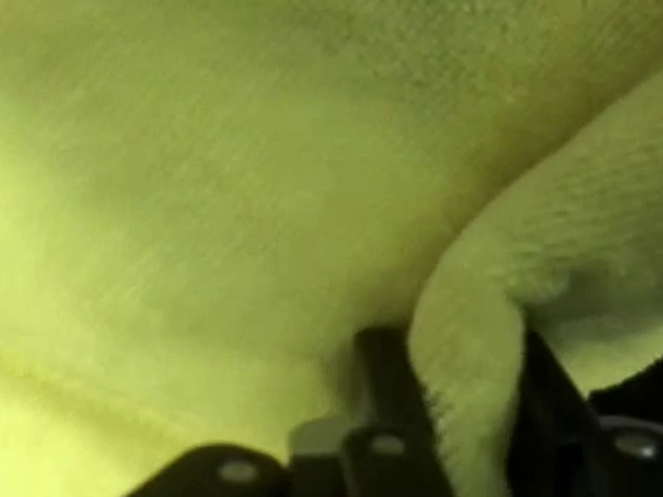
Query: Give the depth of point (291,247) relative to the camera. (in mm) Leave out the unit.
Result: 152
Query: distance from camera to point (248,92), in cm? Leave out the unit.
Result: 14.3
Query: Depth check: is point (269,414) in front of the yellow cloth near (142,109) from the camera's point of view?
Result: no
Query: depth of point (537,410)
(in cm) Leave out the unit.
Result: 14.4
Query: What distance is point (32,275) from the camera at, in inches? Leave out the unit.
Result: 5.9
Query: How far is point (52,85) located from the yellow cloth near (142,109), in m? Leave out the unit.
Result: 0.012
